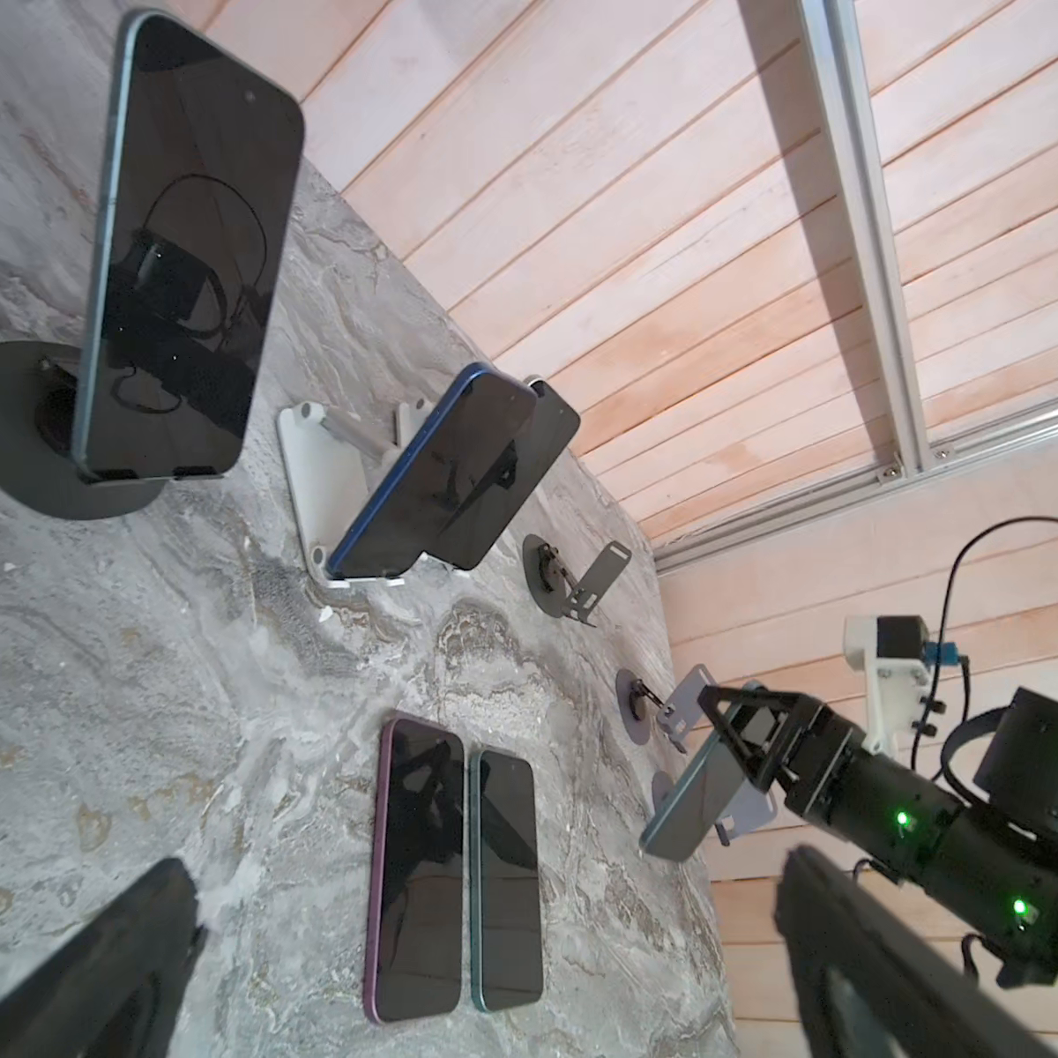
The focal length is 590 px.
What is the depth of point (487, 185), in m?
0.534
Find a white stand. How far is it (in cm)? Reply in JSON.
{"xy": [329, 446], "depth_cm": 40.1}
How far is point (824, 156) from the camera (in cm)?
52.3
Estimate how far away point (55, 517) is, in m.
0.257
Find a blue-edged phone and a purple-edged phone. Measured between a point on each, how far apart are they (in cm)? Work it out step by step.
Blue-edged phone: pixel (481, 413), depth ≈ 32.2 cm
Purple-edged phone: pixel (411, 986), depth ≈ 32.1 cm
Difference across the image ≈ 29.2 cm
Depth difference = 32.2 - 32.1 = 0.1 cm
Total distance = √(difference across the image² + depth difference²) = √(29.2² + 0.1²) = 29.2 cm
